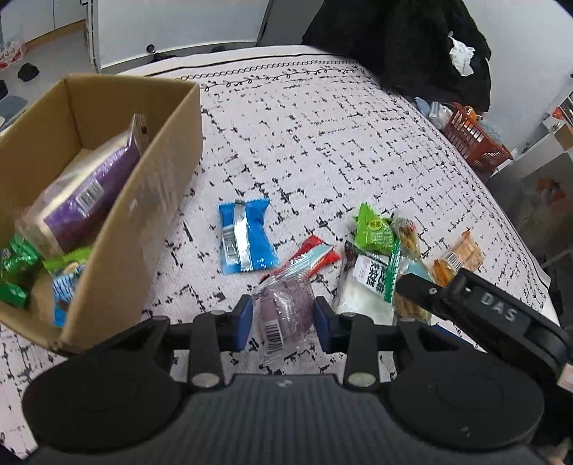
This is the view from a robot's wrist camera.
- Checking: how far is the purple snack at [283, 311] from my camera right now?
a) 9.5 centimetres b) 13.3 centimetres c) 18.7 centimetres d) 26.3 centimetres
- b
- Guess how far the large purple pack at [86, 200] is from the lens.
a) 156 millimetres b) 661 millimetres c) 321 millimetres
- a
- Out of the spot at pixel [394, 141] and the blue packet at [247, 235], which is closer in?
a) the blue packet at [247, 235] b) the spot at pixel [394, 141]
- a
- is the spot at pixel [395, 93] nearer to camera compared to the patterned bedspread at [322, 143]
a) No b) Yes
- a
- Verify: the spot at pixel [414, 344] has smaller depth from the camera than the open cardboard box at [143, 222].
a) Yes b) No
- a
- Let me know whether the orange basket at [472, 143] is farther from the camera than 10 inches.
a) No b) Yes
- b
